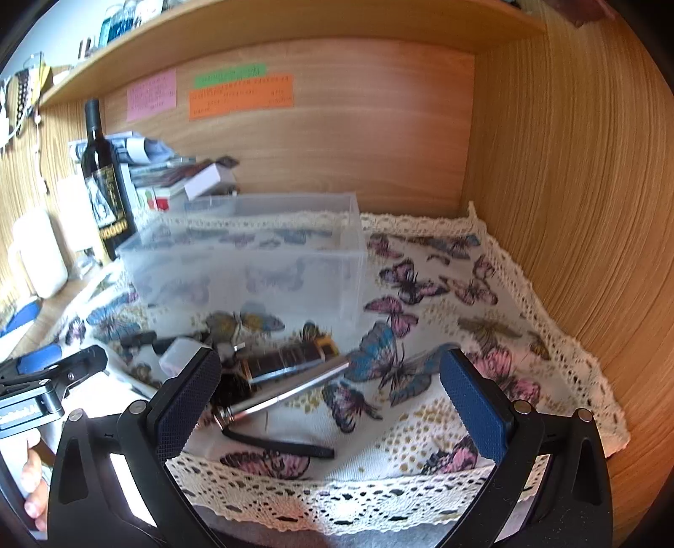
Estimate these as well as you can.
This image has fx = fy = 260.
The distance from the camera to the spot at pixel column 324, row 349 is 202 mm.
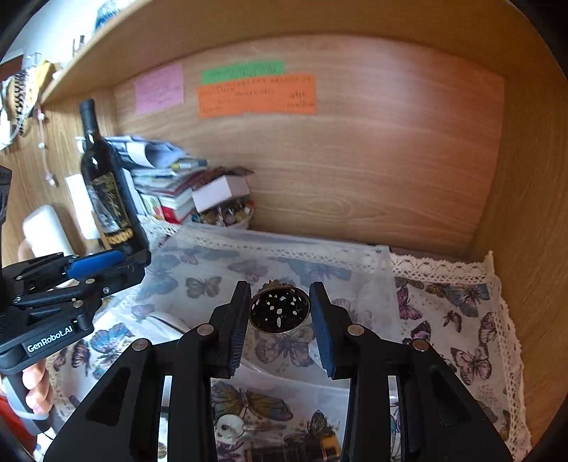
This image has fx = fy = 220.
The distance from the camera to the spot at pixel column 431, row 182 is 275 mm.
